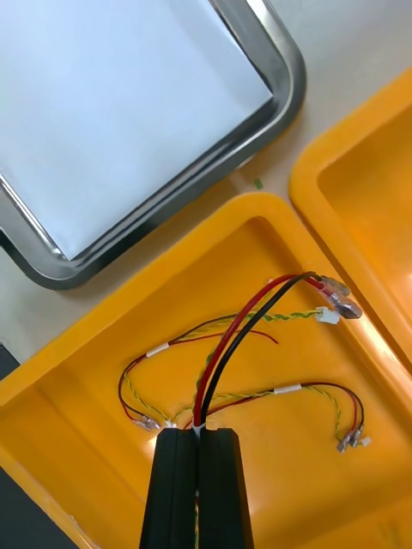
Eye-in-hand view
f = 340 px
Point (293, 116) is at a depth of 8.7 inches.
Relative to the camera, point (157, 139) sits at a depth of 10.3 inches.
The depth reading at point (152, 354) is 12.0 inches.
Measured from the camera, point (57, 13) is 9.7 inches away.
